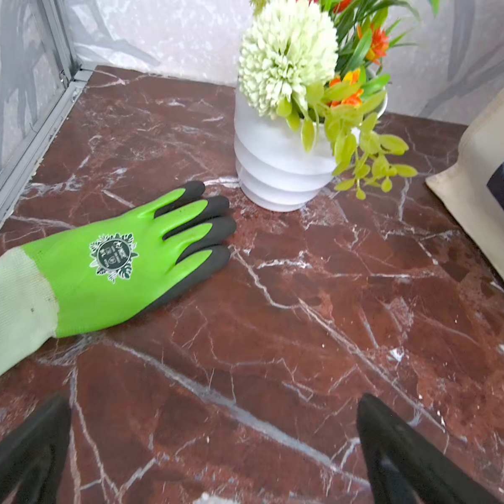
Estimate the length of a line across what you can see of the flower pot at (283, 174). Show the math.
True span ≈ 9.7 cm
Opposite edges: (234, 141), (330, 181)
Span in pixels = √((330 - 234)² + (181 - 141)²) = 104 px
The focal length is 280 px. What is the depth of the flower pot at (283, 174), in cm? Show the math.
Distance from the camera = focal length × true span / span in pixels = 280 × 9.7 / 104 = 26.1 cm
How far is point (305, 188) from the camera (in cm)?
26.9
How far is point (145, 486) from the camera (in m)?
0.182
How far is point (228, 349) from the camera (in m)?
0.233
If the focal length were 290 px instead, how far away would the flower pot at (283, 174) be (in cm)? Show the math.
Distance from the camera = focal length × true span / span in pixels = 290 × 9.7 / 104 = 27.0 cm
